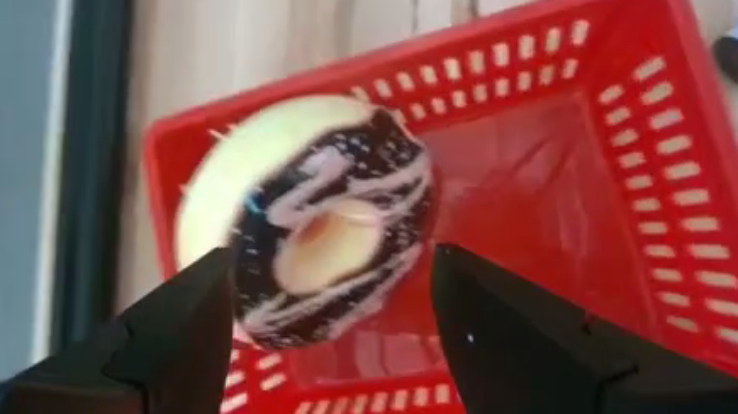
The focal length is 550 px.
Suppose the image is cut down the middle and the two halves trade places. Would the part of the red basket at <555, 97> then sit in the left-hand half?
yes
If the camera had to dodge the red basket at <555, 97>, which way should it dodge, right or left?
left
